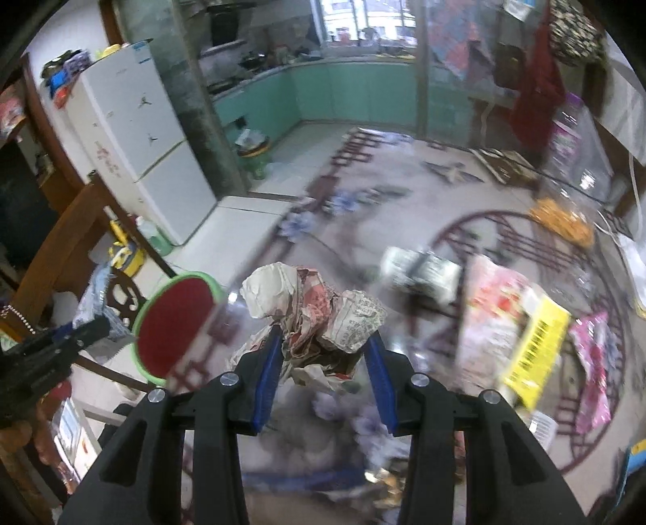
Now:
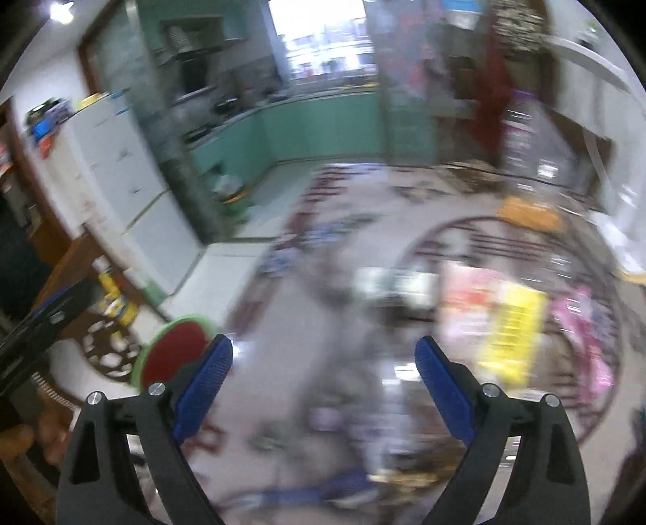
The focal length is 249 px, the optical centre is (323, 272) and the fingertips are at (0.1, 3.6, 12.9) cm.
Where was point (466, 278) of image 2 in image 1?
[495, 278]
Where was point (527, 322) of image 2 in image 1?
[547, 340]
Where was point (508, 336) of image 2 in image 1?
[527, 352]
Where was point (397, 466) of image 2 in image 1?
[391, 467]
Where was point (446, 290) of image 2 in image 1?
[475, 287]
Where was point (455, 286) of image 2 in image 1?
[483, 285]
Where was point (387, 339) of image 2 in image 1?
[403, 328]
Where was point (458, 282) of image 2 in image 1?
[487, 281]
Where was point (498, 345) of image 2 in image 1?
[516, 360]
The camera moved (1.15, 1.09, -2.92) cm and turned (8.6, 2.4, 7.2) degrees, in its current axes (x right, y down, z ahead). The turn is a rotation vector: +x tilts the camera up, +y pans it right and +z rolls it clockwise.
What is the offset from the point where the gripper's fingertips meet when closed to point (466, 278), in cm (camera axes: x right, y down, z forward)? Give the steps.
Match in image 1: (495, 278)
Lens distortion: too large to triangulate
Depth: about 28.3 cm
Right of the camera: about 18.4 cm
Down from the camera: about 0.8 cm
From the fingertips = (right, down, depth) - fingertips = (18.4, 0.8, 28.3) - (0.1, 3.6, 12.9) = (18.3, -2.8, 15.4) cm
Between the fingers? no
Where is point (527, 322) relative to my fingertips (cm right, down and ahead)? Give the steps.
Match in image 1: (547, 340)
Lens distortion: large, but it has little effect on this depth
Corrected for the turn = (547, 340) rotated by (-8.6, -2.4, -7.2) degrees = (547, 350)
Shift in y = 350 - 322 = 28 px
Pixels from centre = 350 - 272 = 78 px
Depth = (focal length * move down - pixels from centre * move ahead) / shift = (249 * 1.09 - 78 * (-2.92)) / 28 = (271.41 - (-227.76)) / 28 = 499.17 / 28 = 17.8 cm
Right of the camera: about 19.8 cm
Down from the camera: about 4.9 cm
From the fingertips = (right, down, depth) - fingertips = (19.8, 4.9, 17.8) - (0.1, 3.6, 12.9) = (19.7, 1.3, 4.9) cm
Between the fingers? no
